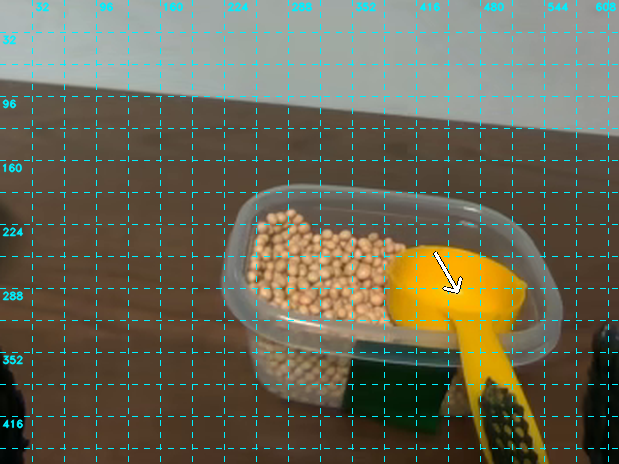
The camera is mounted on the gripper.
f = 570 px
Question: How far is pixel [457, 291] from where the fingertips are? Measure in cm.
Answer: 21.5 centimeters

